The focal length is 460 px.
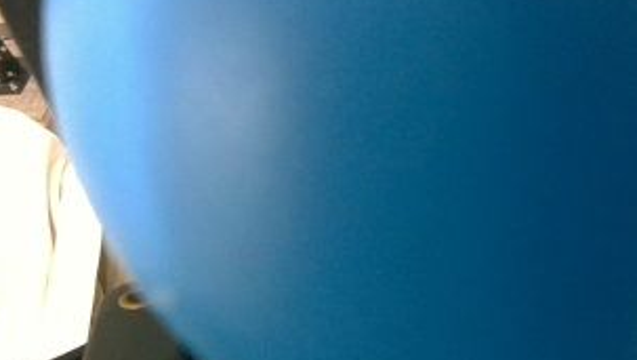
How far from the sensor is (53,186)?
13.94 inches

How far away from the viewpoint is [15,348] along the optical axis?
0.271 metres

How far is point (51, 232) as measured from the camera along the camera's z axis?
0.329 m

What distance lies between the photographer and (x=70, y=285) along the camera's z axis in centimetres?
30.3

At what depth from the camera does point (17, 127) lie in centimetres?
36.8

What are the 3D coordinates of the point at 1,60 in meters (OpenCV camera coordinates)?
(-0.975, -0.368, 1.435)

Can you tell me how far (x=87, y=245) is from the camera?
0.321m

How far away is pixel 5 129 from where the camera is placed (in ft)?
1.190

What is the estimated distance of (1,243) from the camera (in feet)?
0.992

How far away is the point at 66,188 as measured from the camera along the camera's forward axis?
350 millimetres
